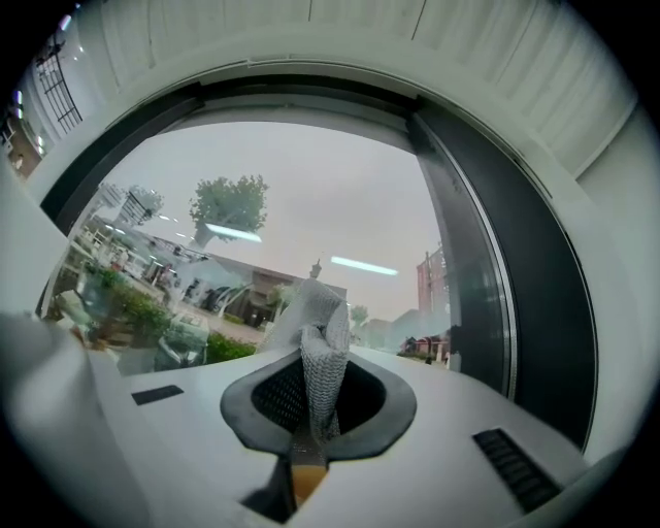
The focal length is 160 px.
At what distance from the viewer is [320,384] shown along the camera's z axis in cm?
8.0

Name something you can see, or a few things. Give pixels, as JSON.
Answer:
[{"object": "cloth", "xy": [319, 340]}]

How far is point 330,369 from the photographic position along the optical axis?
3.11 inches

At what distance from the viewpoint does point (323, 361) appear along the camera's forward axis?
7.9 cm

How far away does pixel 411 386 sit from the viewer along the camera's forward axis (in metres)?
0.07
